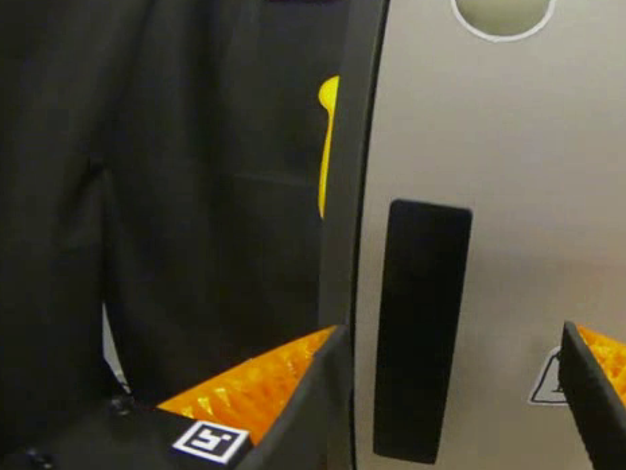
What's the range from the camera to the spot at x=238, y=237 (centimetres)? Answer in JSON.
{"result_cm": 73}
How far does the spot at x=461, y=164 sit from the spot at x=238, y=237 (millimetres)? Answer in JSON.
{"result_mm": 600}
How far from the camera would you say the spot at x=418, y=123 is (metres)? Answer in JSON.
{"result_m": 0.17}
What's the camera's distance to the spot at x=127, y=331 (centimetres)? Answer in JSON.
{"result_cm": 85}
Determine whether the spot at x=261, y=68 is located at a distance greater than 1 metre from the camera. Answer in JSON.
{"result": false}
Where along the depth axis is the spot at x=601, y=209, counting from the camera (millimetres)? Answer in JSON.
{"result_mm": 144}
